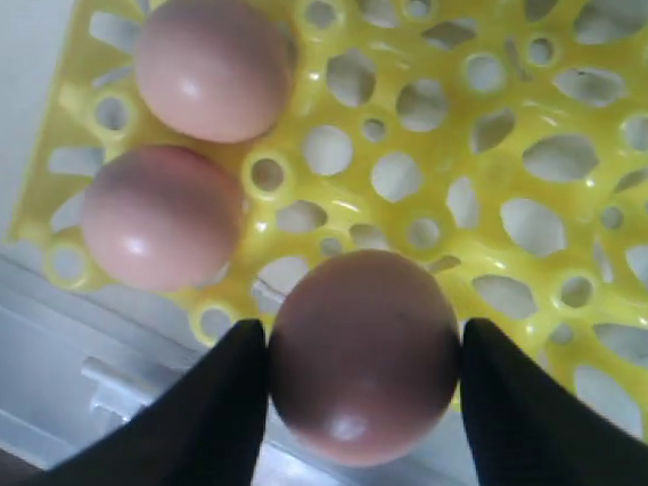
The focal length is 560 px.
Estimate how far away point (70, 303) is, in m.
0.218
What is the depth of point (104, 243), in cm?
15.3
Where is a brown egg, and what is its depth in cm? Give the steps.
Position in the image: (364, 344)
Endpoints: (364, 252), (364, 466)
Span in the image = 466 − 252 = 214 px
Physical span ≈ 4.2 cm
Depth = focal length × physical span ÷ span in the image = 560 × 4.2 ÷ 214 = 11.0 cm
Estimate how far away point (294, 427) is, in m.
0.109
